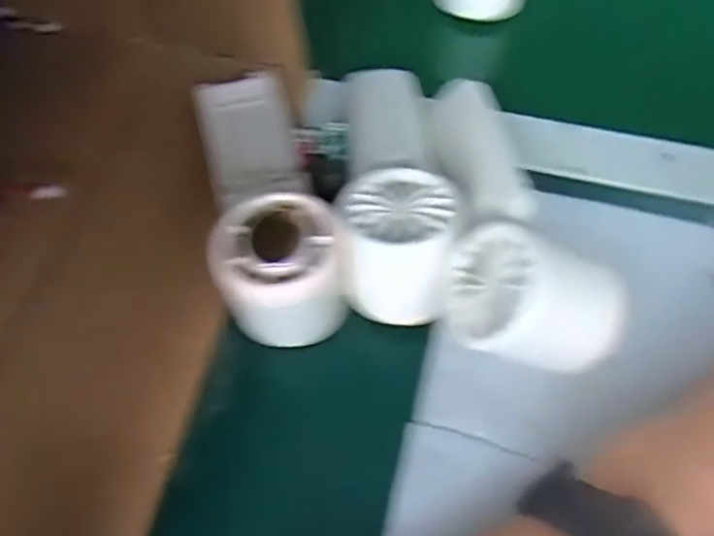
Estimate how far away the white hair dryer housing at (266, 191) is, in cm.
32.3
